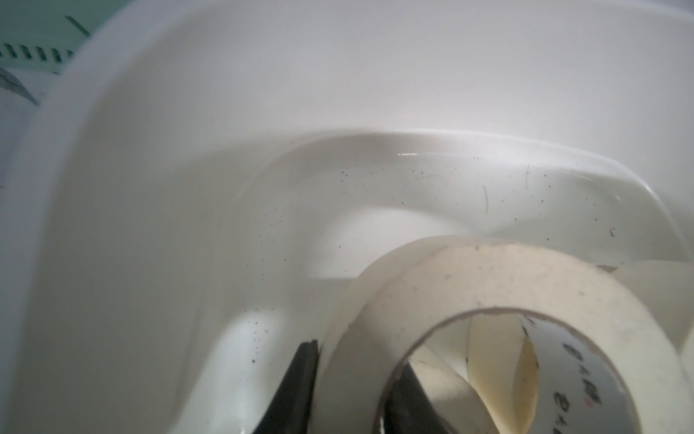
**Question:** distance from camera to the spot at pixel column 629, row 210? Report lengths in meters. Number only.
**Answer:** 0.171

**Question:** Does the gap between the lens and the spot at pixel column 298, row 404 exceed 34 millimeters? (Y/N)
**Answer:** Y

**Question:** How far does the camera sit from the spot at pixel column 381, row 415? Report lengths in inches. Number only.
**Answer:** 2.5

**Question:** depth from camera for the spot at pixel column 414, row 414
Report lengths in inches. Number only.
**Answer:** 2.4

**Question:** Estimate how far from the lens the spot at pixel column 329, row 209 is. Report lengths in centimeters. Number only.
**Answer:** 14.0

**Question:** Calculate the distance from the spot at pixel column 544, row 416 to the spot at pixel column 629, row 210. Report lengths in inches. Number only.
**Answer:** 6.4

